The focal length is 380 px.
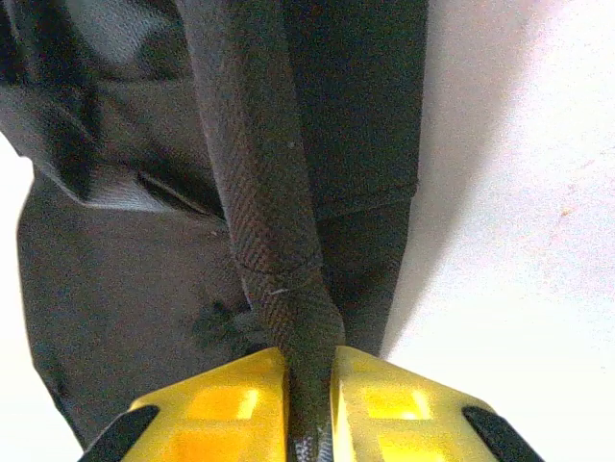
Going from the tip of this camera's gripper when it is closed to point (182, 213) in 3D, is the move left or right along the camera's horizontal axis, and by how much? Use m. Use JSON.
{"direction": "left", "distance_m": 0.053}

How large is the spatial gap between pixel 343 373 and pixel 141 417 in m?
0.037

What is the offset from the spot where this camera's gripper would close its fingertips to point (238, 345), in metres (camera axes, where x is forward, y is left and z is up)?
(0.075, 0.031, -0.017)

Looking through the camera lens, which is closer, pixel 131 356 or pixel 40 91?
pixel 40 91

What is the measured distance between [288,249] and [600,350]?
0.277ft

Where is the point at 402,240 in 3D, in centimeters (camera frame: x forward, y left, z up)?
(11.9, -3.0, -0.3)

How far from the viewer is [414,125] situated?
105 mm

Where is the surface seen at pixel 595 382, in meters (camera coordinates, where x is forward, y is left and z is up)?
(0.096, -0.075, -0.039)

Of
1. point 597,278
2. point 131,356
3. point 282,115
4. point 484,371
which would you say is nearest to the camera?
point 282,115

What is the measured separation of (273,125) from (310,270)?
2.9 cm

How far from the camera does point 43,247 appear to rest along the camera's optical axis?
231mm

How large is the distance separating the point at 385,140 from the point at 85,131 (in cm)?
13.9

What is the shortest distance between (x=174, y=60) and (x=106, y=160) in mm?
61

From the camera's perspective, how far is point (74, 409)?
26.3 centimetres

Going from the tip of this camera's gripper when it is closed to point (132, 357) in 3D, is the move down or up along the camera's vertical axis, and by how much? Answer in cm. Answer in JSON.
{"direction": "down", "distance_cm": 4.0}

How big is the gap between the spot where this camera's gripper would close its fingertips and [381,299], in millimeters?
41

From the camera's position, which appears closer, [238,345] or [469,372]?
[469,372]

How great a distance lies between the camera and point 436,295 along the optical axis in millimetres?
121

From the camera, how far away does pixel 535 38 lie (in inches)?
3.42

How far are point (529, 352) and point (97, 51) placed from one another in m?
0.190

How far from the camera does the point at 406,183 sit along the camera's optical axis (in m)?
0.110

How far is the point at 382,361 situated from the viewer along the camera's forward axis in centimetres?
8.1

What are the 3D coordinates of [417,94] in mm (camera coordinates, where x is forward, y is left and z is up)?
(102, -30, 37)

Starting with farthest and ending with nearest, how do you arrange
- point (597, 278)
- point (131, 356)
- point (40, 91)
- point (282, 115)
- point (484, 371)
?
point (131, 356), point (40, 91), point (484, 371), point (597, 278), point (282, 115)

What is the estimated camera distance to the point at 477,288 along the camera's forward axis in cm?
11.1

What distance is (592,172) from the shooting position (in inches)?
3.38
